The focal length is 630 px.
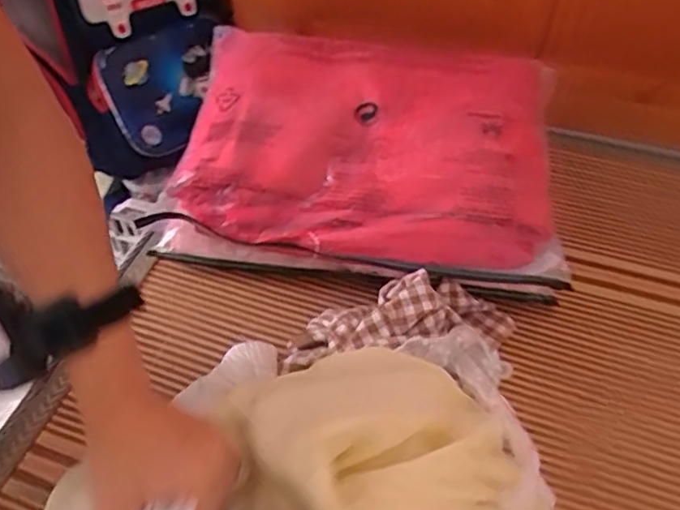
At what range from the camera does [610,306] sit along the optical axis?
71.4cm

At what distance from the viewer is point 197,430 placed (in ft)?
1.32

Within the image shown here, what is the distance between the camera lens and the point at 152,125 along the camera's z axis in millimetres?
968

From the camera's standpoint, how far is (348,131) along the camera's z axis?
71.6 cm

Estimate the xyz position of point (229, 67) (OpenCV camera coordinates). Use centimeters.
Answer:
(-13.5, -22.8, 76.7)

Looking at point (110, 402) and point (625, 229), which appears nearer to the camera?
point (110, 402)

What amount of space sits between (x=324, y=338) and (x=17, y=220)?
0.33m

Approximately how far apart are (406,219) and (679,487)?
1.461ft

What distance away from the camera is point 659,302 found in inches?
27.24

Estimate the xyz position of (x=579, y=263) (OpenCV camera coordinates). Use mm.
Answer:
(283, 11, 746)

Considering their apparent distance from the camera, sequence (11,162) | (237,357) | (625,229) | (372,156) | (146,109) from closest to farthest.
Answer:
(11,162) < (237,357) < (372,156) < (625,229) < (146,109)

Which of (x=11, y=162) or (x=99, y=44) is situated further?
(x=99, y=44)

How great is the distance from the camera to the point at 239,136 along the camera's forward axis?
2.262 feet

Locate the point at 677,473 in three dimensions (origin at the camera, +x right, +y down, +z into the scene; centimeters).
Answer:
(38.0, 24.6, 71.2)

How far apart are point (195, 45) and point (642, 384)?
2.668 ft

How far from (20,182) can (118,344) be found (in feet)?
0.37

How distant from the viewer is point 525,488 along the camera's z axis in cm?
48.3

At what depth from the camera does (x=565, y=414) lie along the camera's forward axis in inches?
29.83

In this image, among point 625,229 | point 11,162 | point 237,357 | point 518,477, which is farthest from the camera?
point 625,229

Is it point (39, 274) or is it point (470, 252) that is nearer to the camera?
point (39, 274)

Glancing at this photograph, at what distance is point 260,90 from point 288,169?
112 millimetres

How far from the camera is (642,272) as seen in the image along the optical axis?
73.1cm

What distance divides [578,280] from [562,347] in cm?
8.2
